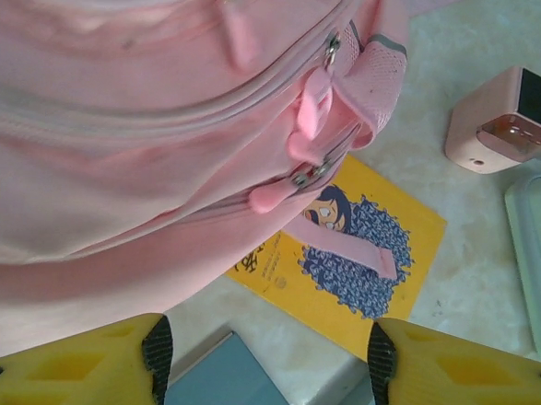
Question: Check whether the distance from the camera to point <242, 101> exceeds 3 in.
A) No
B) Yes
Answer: B

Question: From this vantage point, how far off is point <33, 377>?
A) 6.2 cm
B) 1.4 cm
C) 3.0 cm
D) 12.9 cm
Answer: A

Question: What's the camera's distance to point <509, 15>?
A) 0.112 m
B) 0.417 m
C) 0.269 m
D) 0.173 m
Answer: B

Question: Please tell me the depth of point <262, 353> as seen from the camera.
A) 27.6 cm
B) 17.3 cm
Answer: A

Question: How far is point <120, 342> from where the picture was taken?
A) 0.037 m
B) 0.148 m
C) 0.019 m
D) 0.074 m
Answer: D

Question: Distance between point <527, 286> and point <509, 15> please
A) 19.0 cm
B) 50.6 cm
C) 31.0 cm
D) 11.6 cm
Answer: C

